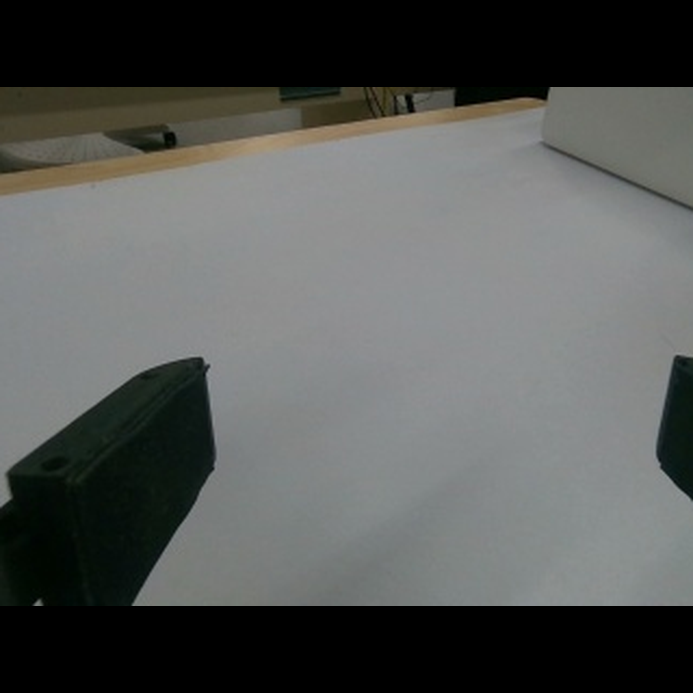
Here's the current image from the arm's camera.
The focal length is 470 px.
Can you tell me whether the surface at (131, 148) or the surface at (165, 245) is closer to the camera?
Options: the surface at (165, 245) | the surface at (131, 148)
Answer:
the surface at (165, 245)
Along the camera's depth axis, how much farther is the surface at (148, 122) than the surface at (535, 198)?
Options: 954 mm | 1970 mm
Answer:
954 mm
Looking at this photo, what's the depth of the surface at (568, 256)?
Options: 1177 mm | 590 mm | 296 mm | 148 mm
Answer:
296 mm
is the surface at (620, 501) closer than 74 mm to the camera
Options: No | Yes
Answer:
No
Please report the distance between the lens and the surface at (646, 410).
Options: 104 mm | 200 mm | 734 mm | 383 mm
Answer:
200 mm
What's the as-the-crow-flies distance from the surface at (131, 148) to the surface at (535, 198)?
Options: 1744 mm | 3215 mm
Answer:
1744 mm
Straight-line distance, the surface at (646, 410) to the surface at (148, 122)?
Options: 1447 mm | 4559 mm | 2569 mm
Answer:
1447 mm
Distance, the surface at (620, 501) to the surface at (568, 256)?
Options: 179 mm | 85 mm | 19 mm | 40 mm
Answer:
179 mm
